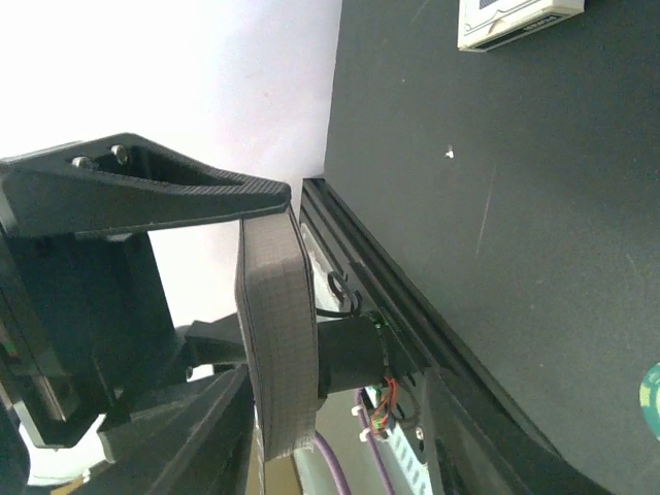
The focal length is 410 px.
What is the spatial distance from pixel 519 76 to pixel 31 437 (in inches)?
10.72

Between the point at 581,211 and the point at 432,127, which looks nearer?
the point at 581,211

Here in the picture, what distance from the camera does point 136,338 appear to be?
166mm

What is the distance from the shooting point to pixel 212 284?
0.663 m

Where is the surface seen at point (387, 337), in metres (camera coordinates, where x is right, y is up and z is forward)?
(0.053, -0.076, 0.347)

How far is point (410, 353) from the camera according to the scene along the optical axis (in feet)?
1.048

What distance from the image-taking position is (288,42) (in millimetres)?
505

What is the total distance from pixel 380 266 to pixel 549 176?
0.659ft

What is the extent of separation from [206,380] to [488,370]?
0.180 m

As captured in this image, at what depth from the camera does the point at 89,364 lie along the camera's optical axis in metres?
0.141

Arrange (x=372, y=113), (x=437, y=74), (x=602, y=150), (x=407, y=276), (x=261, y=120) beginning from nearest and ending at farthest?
(x=602, y=150), (x=437, y=74), (x=407, y=276), (x=372, y=113), (x=261, y=120)

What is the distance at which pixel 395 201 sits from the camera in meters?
0.353

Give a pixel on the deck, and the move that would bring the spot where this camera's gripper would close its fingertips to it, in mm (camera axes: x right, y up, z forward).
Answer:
[276,341], offset (-14, 11, 0)

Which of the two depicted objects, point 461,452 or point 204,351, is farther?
point 204,351

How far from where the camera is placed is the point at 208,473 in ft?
0.222

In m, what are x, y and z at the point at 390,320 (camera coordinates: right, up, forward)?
(0.056, -0.062, 0.352)

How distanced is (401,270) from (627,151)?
207mm

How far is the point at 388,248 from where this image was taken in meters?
0.372
